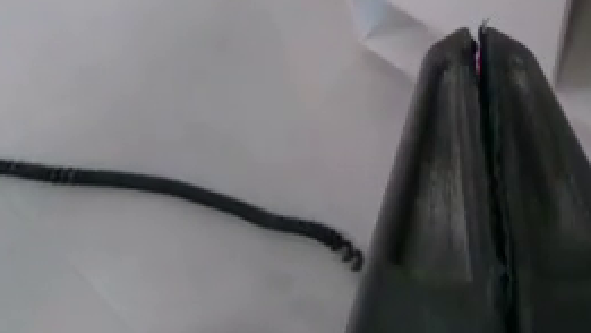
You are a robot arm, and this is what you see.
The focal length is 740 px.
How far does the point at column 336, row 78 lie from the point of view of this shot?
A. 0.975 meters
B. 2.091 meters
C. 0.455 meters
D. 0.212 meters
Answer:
A. 0.975 meters
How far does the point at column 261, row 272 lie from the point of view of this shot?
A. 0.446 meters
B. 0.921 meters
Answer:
B. 0.921 meters
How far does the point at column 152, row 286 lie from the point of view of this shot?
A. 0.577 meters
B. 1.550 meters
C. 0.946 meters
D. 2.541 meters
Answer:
C. 0.946 meters
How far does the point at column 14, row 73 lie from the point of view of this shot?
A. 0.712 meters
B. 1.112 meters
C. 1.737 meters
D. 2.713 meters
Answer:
B. 1.112 meters
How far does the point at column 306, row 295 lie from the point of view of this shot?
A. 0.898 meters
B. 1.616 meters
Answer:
A. 0.898 meters
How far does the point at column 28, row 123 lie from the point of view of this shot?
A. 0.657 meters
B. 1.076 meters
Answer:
B. 1.076 meters
